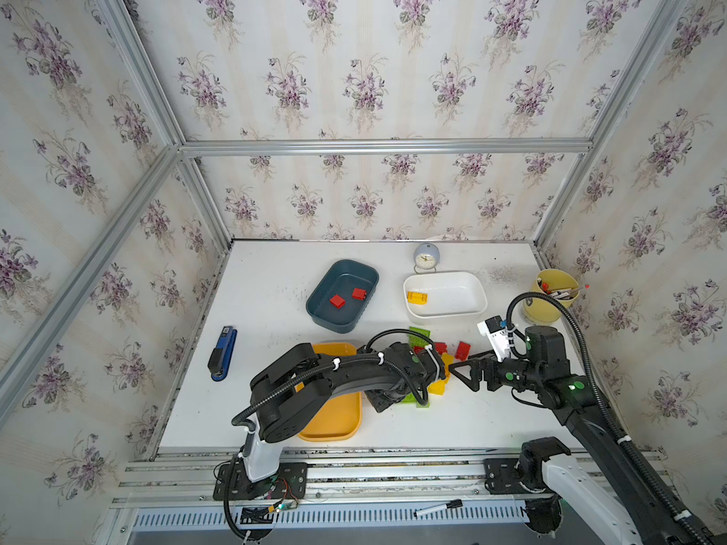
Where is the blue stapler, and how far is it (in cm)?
(219, 363), 88.5 cm
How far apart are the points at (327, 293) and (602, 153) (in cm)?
93.0
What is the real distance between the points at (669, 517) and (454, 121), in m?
0.952
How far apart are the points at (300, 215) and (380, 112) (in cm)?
45.6
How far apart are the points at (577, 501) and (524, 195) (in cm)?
90.9
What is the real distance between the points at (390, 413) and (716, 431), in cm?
66.7
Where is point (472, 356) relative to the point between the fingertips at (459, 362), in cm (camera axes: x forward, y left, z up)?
2.8, -3.8, 0.7
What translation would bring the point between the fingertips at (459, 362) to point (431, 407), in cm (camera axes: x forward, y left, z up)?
8.7, 5.1, -13.8
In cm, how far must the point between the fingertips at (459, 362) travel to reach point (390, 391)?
18.7
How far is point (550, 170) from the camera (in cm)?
107.5
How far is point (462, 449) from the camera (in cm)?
81.2
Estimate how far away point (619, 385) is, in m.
0.914
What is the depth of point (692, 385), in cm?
71.7
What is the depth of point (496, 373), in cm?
68.1
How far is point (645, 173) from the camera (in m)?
0.838
